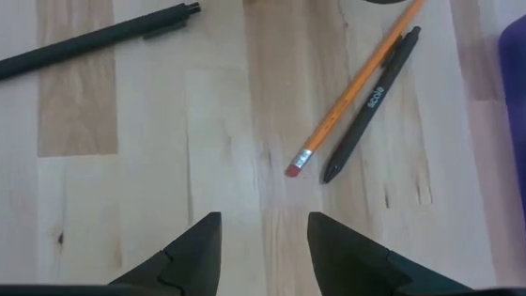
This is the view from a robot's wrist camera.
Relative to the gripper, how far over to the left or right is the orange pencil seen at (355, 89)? Just about 7.4 centimetres to the right.
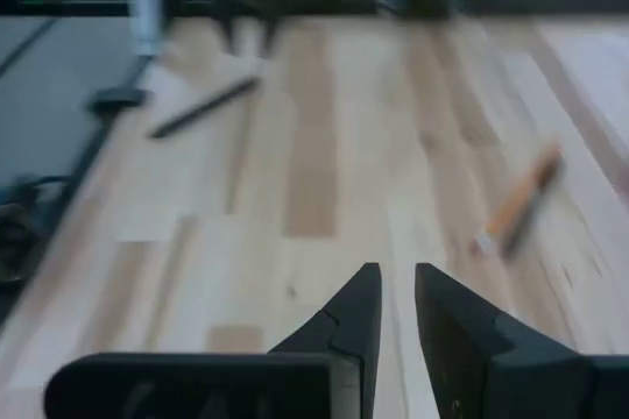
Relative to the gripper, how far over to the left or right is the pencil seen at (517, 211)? Just about 12.8 centimetres to the right.
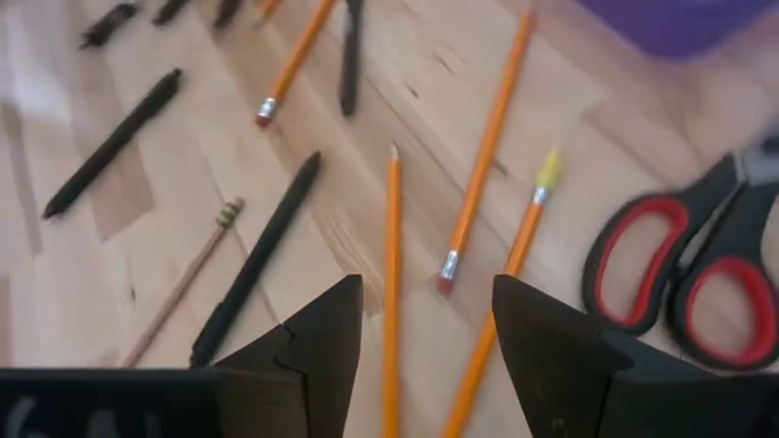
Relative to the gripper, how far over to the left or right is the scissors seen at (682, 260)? Just about 11.7 centimetres to the right.
